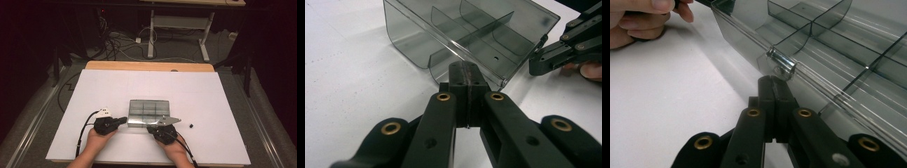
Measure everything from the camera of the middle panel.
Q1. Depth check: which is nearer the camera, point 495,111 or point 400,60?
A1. The closer one is point 495,111.

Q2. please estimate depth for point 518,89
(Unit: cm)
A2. I'd say 26.4 centimetres.

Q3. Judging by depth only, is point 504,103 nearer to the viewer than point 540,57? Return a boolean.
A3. true

